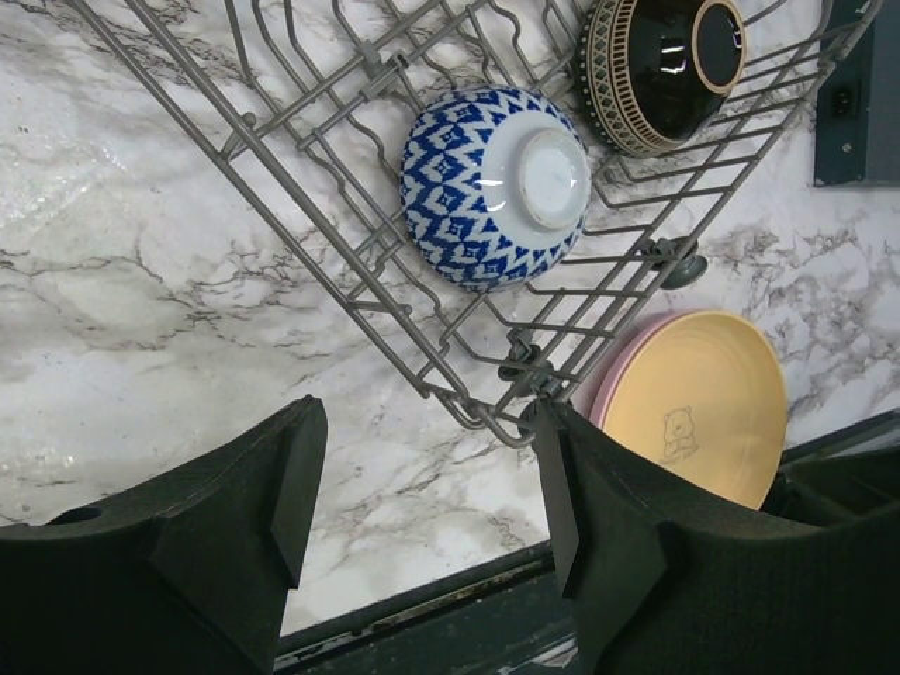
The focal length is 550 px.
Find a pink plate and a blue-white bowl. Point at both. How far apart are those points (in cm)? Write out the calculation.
Pink plate: pixel (611, 380), depth ≈ 38.0 cm
Blue-white bowl: pixel (495, 182), depth ≈ 26.5 cm
Offset across the image ≈ 13.5 cm
Depth offset = 38.0 − 26.5 = 11.5 cm
Straight-line distance = √(offset across the image² + depth offset²) = √(13.5² + 11.5²) = 17.7 cm
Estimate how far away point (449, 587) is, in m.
0.362
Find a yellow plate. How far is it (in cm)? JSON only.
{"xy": [698, 407], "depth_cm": 44.1}
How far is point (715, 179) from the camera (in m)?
0.441
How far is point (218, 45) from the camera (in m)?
0.254
